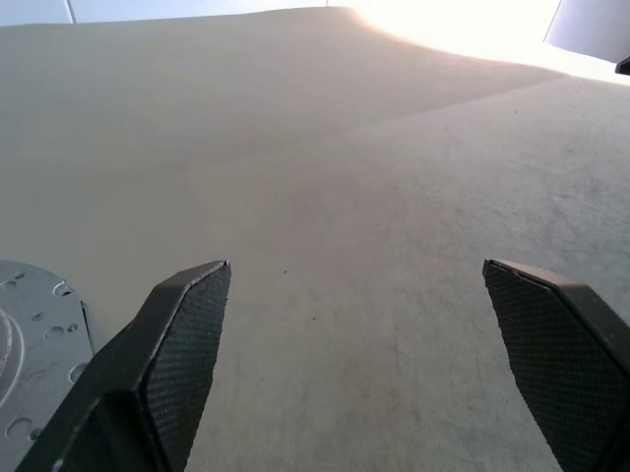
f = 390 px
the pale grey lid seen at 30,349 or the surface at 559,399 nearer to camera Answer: the surface at 559,399
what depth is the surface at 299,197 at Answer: 9.5 in
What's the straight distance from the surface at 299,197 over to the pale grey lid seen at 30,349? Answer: 6.1 in
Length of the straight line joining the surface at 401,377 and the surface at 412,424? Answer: 0.7 in
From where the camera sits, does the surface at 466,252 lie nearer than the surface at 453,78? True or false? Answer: true
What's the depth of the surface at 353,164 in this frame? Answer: 10.9 in
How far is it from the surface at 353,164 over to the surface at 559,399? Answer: 8.7 in
